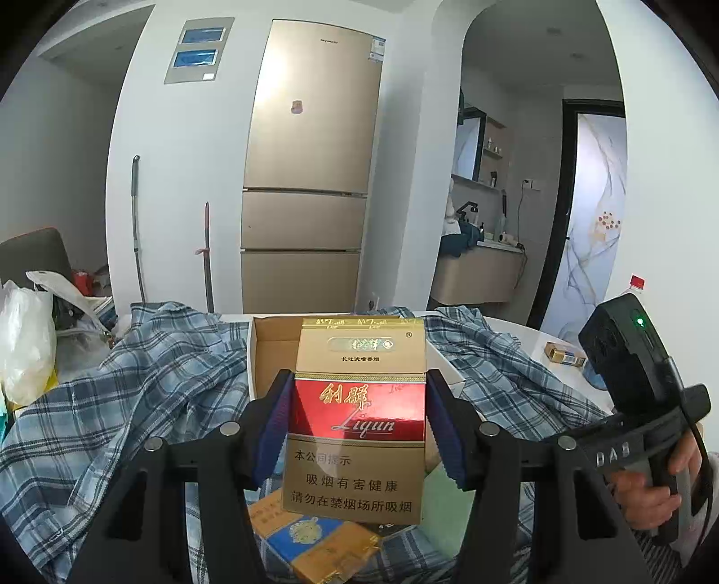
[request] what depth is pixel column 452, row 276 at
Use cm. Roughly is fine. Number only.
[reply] 154
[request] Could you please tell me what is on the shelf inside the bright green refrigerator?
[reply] The refrigerator is gold-beige rather than bright green, and its doors are closed, so its shelves can't be seen.
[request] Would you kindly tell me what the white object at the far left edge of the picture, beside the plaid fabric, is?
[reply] It is a white plastic bag.
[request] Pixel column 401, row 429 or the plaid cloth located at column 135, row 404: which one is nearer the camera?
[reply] pixel column 401, row 429
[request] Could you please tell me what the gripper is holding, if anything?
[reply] A gold-and-red Liqun cigarette pack.
